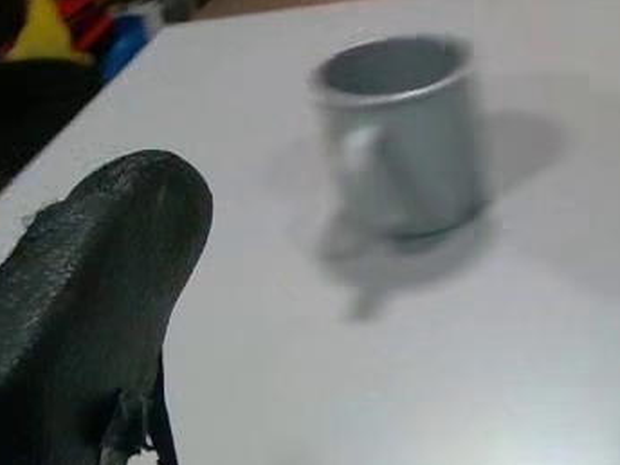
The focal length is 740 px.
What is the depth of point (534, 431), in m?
0.254
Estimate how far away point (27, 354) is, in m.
0.060
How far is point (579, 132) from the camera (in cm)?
42.0
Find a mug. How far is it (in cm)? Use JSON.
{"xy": [404, 134], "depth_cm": 32.7}
